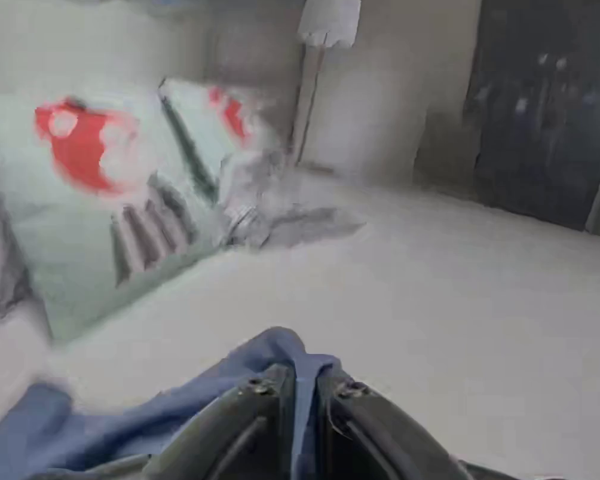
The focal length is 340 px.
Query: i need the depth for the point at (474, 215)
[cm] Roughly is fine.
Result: 112 cm
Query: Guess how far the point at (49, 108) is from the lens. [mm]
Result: 435 mm
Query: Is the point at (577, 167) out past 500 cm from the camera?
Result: nope
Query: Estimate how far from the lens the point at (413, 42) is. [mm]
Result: 2326 mm
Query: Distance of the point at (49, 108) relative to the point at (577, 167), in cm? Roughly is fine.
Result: 337 cm
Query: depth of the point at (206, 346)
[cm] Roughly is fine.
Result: 44 cm
